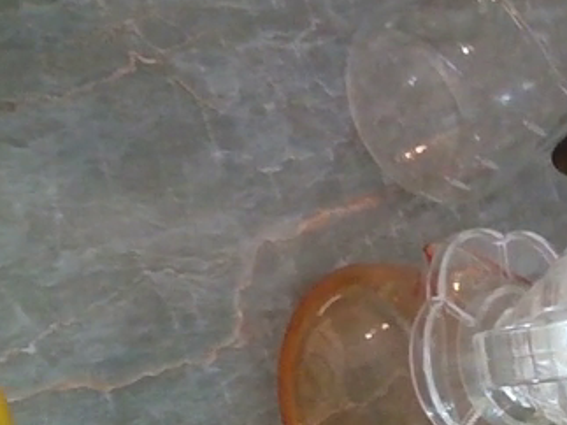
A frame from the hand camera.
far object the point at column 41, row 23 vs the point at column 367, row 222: point at column 367, row 222
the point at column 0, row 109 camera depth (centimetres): 26
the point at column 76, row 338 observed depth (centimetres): 25
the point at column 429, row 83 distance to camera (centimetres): 39
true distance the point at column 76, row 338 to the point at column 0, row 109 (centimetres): 9
